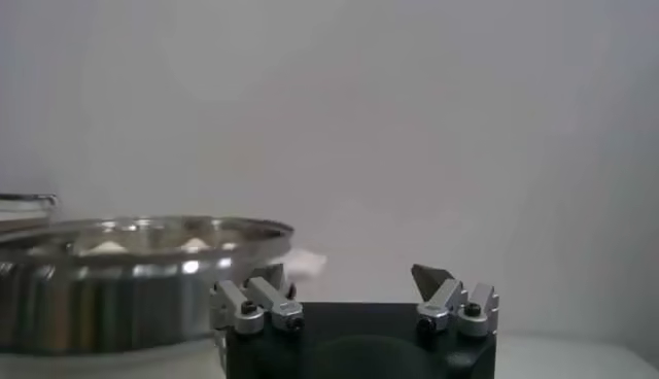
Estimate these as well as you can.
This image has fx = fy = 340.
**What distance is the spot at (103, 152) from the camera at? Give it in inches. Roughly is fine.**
Approximately 32 in.

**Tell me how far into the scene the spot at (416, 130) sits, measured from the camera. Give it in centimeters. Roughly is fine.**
That's 61 cm.

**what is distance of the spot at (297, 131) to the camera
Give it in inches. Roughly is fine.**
The depth is 26 in.

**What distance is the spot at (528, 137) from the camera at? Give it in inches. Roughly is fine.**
Looks like 22 in.

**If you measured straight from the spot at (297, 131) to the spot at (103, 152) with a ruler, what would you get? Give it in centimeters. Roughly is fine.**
I get 50 cm.

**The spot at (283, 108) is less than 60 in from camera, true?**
Yep.

